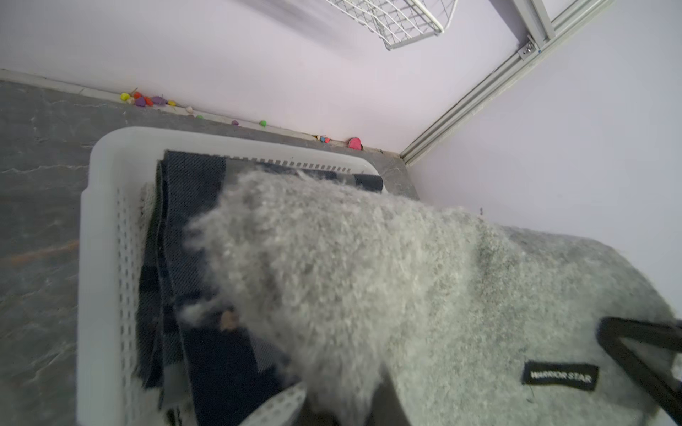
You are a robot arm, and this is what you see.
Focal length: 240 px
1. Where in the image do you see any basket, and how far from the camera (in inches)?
100,229, 6.8 inches
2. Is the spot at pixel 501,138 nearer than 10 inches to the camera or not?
No
